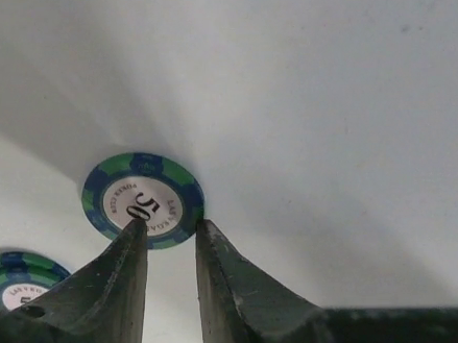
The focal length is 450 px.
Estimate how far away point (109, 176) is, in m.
0.14
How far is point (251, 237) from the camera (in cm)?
15.3
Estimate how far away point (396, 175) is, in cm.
13.1
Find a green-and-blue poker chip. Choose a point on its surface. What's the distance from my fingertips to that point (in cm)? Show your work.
Where the fingertips would meet: at (171, 230), depth ≈ 14.9 cm
Green-and-blue poker chip: at (140, 186), depth ≈ 14.1 cm
Ahead = object depth - fingertip depth = 14.1 - 14.9 = -0.8 cm
Right of the fingertips ≈ -1.0 cm
Down from the fingertips ≈ -1.5 cm
Straight-line distance = √(ahead² + right² + down²) = √((-0.8)² + (-1.0)² + (-1.5)²) = 2.0 cm
